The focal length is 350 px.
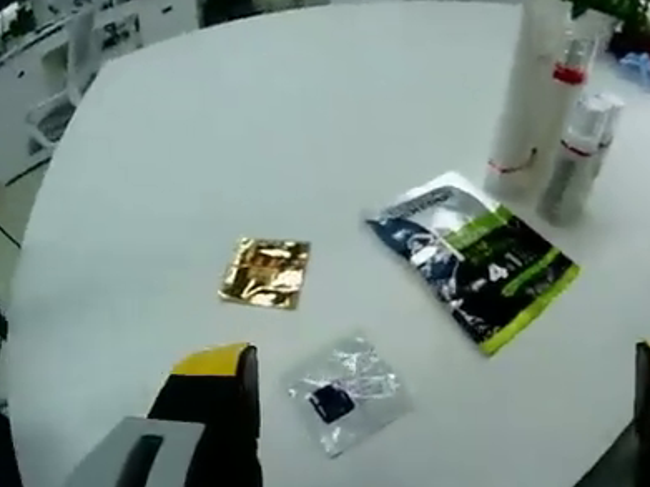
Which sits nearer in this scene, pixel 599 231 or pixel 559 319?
pixel 559 319

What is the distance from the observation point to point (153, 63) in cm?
68.9

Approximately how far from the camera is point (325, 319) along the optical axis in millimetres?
243

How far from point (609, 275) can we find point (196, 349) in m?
0.333

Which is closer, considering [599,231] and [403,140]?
[599,231]

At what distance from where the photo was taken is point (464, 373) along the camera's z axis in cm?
20.2

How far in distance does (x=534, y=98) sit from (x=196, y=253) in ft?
1.022

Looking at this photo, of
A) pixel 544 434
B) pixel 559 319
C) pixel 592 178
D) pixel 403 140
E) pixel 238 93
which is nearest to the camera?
pixel 544 434

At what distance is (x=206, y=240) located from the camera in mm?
305

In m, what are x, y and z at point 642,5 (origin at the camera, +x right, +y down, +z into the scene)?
(0.810, -0.650, 0.486)

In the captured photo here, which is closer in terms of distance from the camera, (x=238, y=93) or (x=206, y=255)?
(x=206, y=255)

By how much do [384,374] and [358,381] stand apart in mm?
17

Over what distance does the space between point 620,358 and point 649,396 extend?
0.598 feet

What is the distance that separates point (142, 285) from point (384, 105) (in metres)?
0.364

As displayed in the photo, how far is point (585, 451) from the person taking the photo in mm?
146

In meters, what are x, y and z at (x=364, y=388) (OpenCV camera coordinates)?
(0.020, 0.090, 0.207)

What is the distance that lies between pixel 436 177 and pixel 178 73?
0.564 meters

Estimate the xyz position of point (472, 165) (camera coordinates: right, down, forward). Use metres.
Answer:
(0.154, -0.082, 0.339)

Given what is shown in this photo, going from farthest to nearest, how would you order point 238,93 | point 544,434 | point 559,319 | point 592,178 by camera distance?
point 238,93
point 592,178
point 559,319
point 544,434

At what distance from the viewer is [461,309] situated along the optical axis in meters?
0.230

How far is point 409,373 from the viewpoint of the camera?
20.9 cm

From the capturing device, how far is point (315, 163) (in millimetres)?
362

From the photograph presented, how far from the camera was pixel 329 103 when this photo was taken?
0.452 metres
